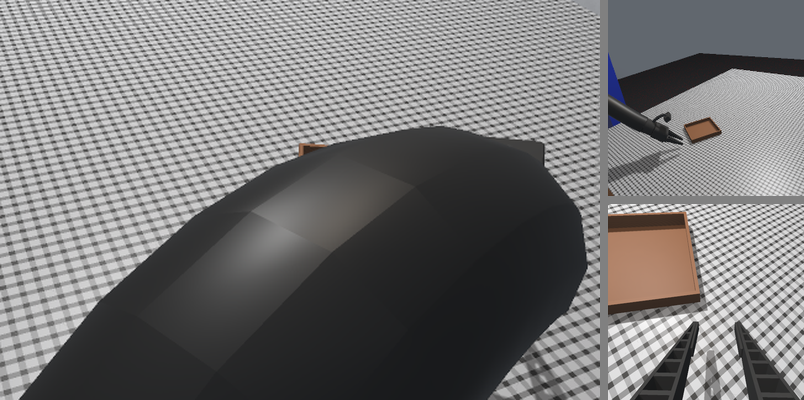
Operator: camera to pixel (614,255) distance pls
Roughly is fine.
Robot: 21 cm.
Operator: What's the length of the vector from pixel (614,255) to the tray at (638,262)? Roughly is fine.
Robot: 4 cm.
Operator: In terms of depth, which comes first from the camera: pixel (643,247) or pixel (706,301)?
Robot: Pixel (706,301).
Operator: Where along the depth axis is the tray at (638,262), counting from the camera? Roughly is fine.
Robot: 21 cm.
